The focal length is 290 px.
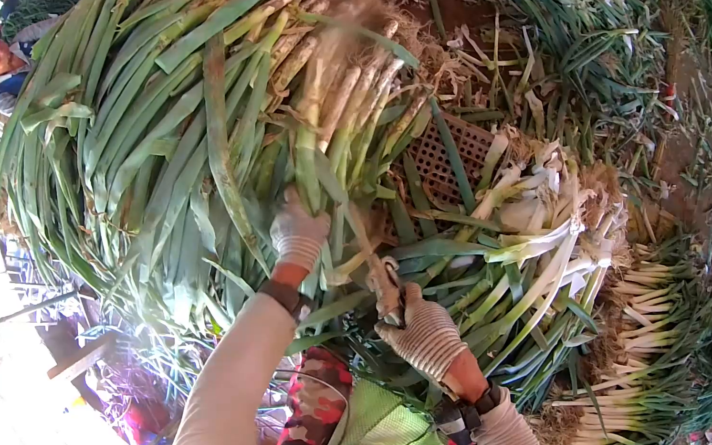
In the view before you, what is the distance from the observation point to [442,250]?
0.60m

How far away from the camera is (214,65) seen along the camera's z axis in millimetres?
321

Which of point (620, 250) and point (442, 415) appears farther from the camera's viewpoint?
point (620, 250)

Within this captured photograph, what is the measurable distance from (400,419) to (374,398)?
7.9 centimetres

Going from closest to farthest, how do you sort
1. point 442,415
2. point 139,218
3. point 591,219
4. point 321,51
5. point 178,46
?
point 442,415 → point 178,46 → point 139,218 → point 321,51 → point 591,219

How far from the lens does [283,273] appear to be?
0.38 metres

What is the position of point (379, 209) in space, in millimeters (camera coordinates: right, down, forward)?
(56, -31, 695)

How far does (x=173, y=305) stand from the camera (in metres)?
0.45

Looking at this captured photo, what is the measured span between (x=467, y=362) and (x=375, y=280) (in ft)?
0.52

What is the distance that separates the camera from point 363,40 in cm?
50.1

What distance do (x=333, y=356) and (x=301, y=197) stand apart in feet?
1.44

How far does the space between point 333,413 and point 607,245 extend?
70.3cm

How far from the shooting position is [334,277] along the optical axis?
20.03 inches

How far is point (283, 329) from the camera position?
13.83 inches

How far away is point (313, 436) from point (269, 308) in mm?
330

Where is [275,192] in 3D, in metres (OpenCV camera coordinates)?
(-0.144, -0.053, 0.509)

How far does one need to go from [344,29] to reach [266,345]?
0.53 meters

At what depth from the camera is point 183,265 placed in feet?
1.32

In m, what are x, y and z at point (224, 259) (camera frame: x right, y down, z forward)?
(-0.247, 0.071, 0.512)

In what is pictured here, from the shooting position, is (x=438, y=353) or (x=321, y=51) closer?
(x=438, y=353)

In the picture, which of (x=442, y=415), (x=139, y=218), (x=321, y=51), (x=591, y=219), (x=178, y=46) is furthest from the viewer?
(x=591, y=219)

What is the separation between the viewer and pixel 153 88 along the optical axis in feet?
1.00

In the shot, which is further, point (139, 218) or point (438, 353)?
point (139, 218)
